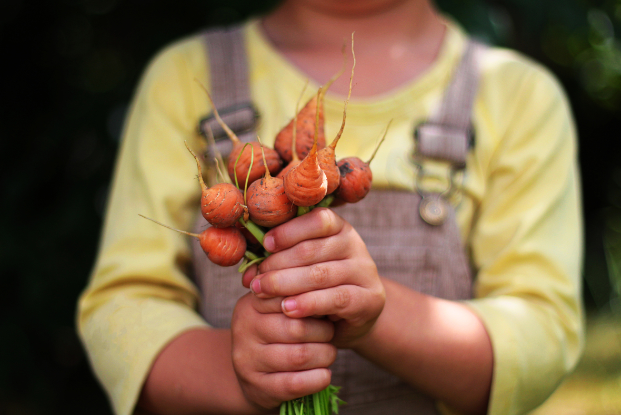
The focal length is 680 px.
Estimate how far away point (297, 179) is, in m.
0.306
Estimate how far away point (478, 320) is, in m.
0.399
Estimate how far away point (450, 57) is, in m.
0.482
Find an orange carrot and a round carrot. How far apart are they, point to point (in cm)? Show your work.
Orange carrot: pixel (330, 150), depth ≈ 32.5 cm
Round carrot: pixel (307, 176), depth ≈ 30.4 cm
Difference in the image plane ≈ 1.7 cm
Depth difference = 32.5 - 30.4 = 2.1 cm
Straight-line distance = √(difference in the image plane² + depth difference²) = √(1.7² + 2.1²) = 2.7 cm
